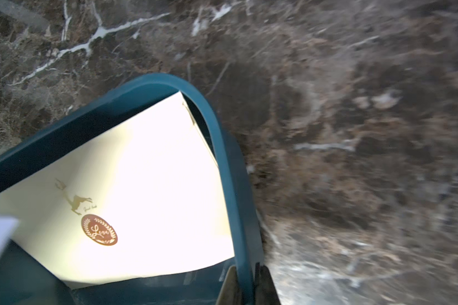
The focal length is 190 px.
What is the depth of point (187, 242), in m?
0.141
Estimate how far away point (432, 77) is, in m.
0.125
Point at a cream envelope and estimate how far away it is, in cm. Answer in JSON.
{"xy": [120, 213], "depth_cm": 14.0}
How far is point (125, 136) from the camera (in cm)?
11.7
